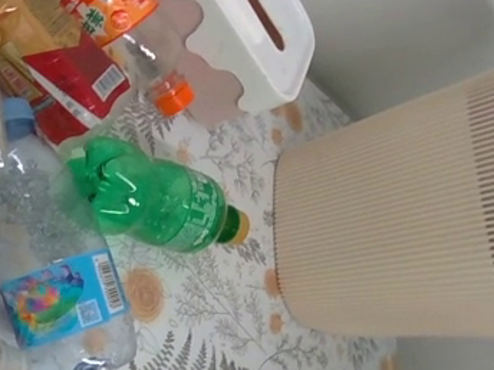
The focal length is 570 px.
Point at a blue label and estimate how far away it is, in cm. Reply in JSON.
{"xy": [72, 296], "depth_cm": 29.0}
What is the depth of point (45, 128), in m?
0.351
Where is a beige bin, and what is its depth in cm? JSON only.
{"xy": [483, 207], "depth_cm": 43.0}
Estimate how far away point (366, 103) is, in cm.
83.1
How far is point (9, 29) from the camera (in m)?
0.313
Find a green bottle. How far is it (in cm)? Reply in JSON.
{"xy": [164, 204], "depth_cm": 36.9}
